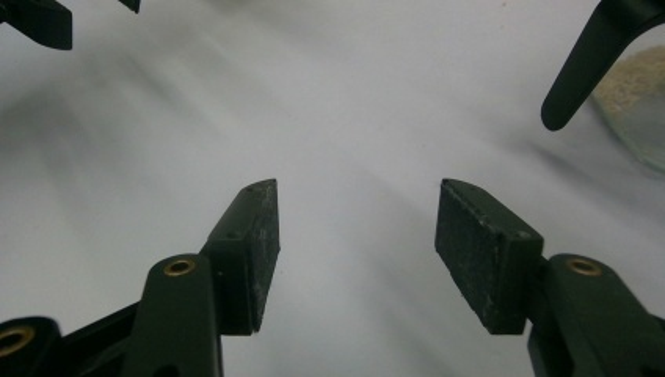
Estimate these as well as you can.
Looking at this photo, what's the depth of the spot at pixel (330,286)?
[A] 15.9cm
[B] 2.1cm
[C] 4.2cm
[D] 8.2cm
[A]
Give the range difference of the spot at pixel (71,190) relative to the spot at pixel (331,310).
[A] 3.9cm
[B] 17.4cm
[C] 8.3cm
[D] 36.6cm
[C]
What is the distance between the camera and the spot at pixel (490,338)?
[A] 3.6cm
[B] 13.3cm
[C] 6.9cm
[B]
